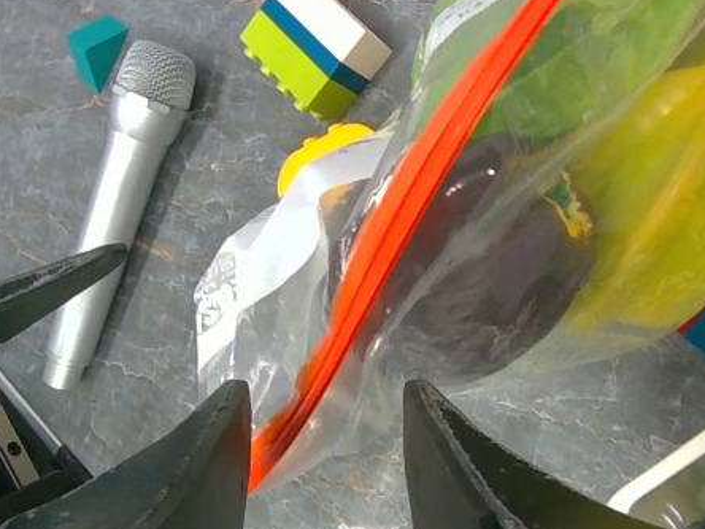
<question>When the red-orange zipper strip at [385, 235] is spotted before the silver microphone at [156, 77] during a straight side-to-side glance across the photo, toward which side, left or right, is the glance moving? Answer in JSON.</question>
<answer>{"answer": "left"}</answer>
<question>Suppose the image were accidentally flipped horizontally. Would the silver microphone at [156, 77] then show up to the left or right of the red-orange zipper strip at [385, 235]? Answer in JSON.</question>
<answer>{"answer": "right"}</answer>
